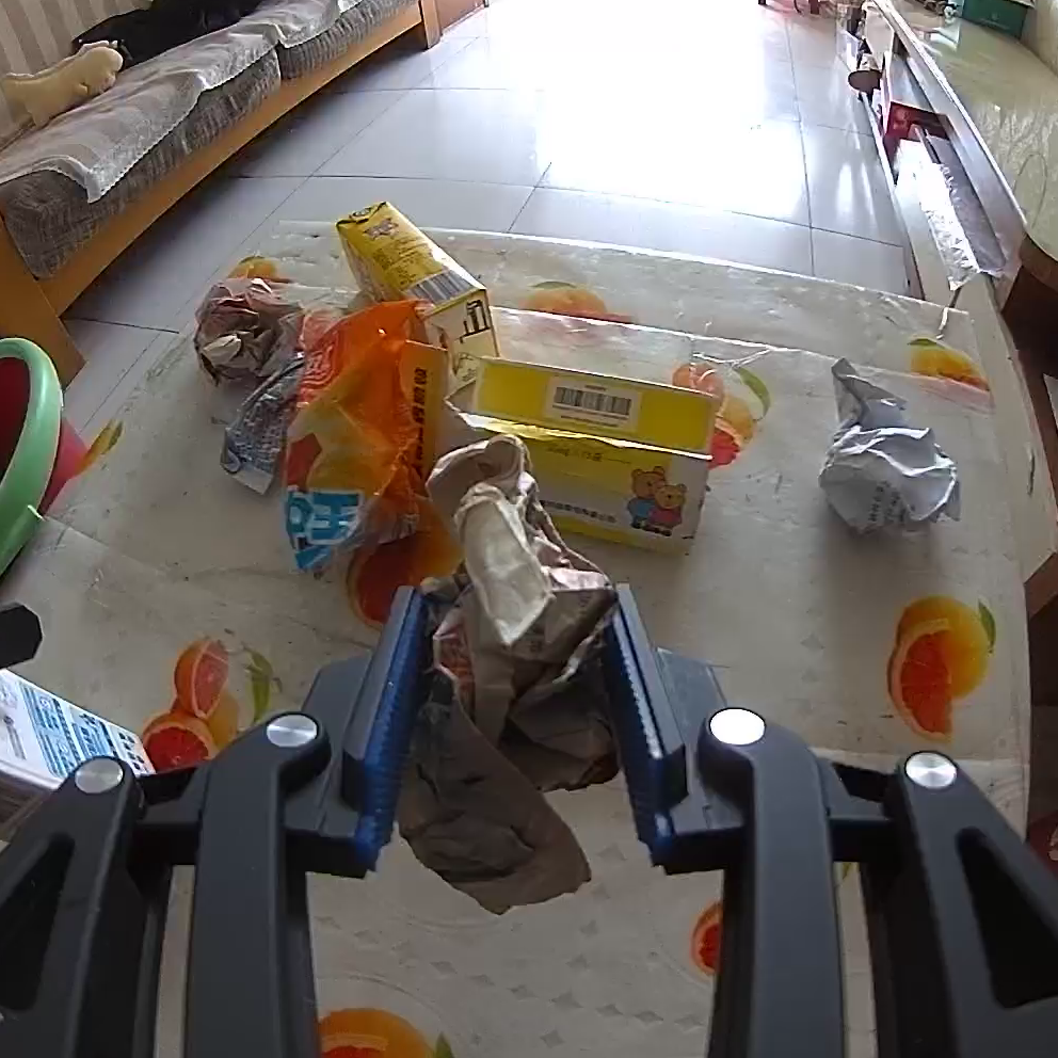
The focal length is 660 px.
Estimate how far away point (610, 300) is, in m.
0.400
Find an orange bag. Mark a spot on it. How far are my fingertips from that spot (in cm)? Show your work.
Where the fingertips would meet: at (519, 620), depth ≈ 12.9 cm
Orange bag: at (355, 466), depth ≈ 25.3 cm
Forward = object depth − fingertip depth = 25.3 − 12.9 = 12.4 cm
Right of the fingertips ≈ -6.3 cm
Down from the fingertips ≈ -2.6 cm
Total distance = √(forward² + right² + down²) = √(12.4² + (-6.3)² + (-2.6)²) = 14.1 cm
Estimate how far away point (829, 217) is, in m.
1.232
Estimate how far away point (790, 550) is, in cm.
27.9
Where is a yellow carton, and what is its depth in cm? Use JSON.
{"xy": [397, 263], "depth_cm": 34.3}
